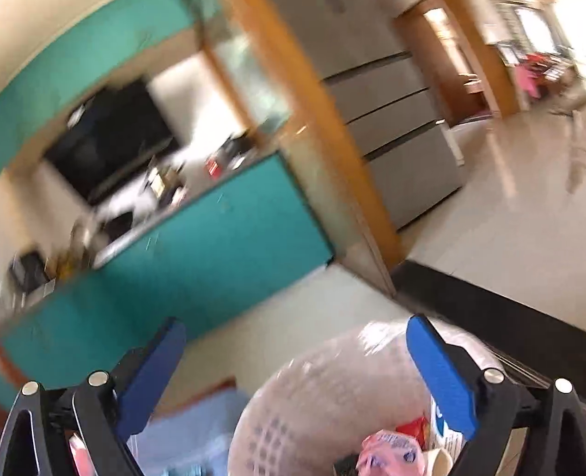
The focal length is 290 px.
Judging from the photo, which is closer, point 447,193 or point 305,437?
point 305,437

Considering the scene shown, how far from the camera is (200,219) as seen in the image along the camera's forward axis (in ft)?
4.94

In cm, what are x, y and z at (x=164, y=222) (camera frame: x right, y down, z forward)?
(-70.8, -8.3, 146.1)

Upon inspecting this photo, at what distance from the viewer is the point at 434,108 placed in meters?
1.54

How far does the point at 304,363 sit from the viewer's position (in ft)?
1.13

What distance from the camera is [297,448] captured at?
0.986ft

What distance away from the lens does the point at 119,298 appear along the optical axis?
144.6 cm

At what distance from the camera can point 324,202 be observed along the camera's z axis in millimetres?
1348

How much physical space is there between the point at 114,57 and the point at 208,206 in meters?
1.22

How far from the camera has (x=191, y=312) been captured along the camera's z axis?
5.157 feet

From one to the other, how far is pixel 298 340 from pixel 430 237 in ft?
2.83

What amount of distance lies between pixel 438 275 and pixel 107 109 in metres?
2.08

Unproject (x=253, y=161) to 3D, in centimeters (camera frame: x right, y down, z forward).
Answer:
(-21.9, -42.5, 152.7)

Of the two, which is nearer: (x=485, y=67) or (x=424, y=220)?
(x=424, y=220)

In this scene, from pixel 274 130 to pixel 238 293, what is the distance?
939 millimetres

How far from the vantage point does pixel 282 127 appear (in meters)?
1.28

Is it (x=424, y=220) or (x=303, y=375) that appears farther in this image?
(x=424, y=220)

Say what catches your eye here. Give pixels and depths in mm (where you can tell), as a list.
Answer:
- wastebasket [256, 406]: 303 mm
- pink packet [390, 453]
